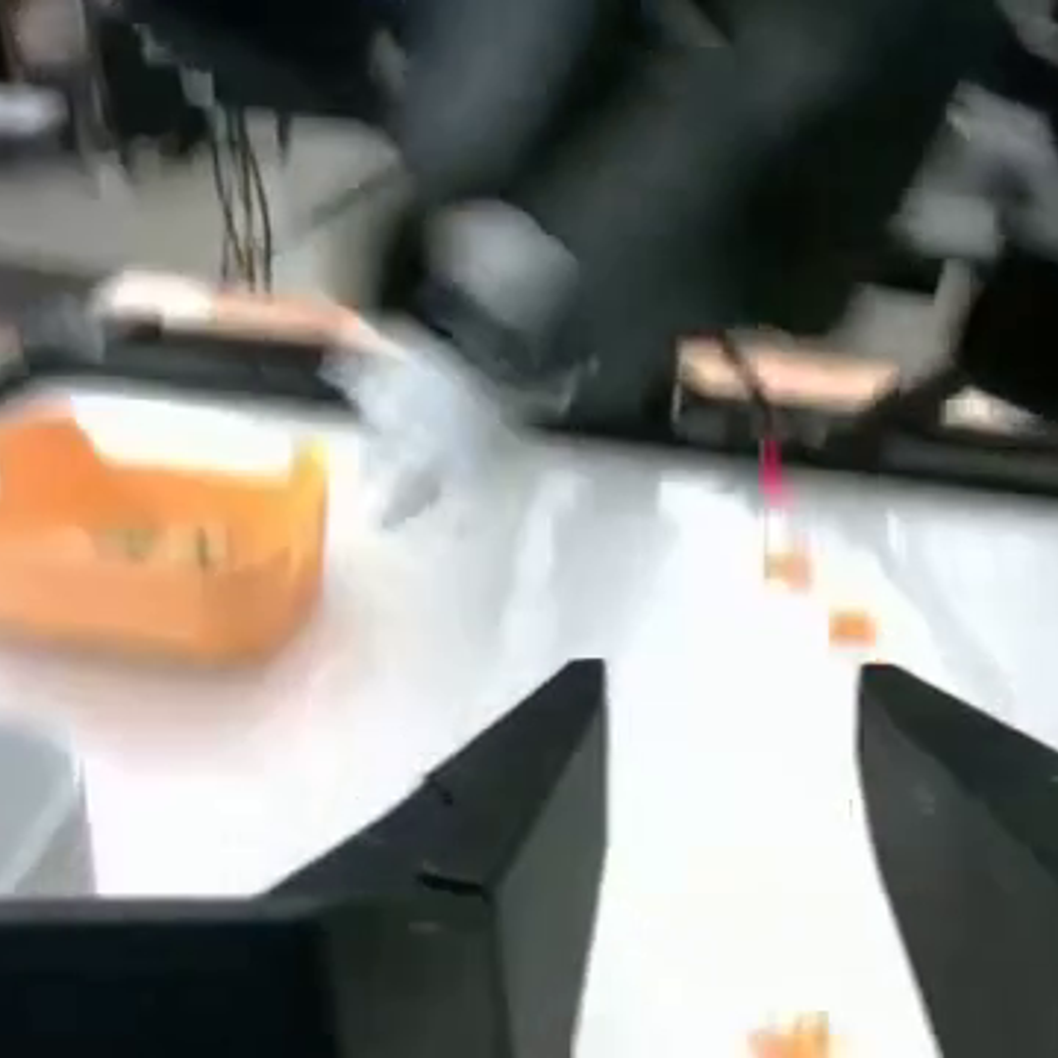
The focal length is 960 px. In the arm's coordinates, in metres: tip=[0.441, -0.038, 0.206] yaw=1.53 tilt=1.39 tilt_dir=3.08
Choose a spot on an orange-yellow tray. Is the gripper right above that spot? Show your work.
Orange-yellow tray: pixel (127, 530)
Going straight down, the gripper lands: below the picture
Error right in the picture ≈ -0.239 m
Error up in the picture ≈ 0.303 m
Picture right, in the arm's axes = (cos(yaw), sin(yaw)) = (cos(1.53), sin(1.53)) = (0.041, 0.999)
Picture up, in the arm's axes = (-sin(yaw), cos(yaw)) = (-0.999, 0.041)
Move = error right × picture right + error up × picture up = -0.239 × (0.041, 0.999) + 0.303 × (-0.999, 0.041) = (-0.312, -0.226) m
Goal = tip + move = (0.441, -0.038) + (-0.312, -0.226) = (0.129, -0.264) m
Distance to move = √((-0.312)² + (-0.226)²) = 0.385 m
Lined up (within 0.02 m)? 0.385 ≥ 0.02, so no
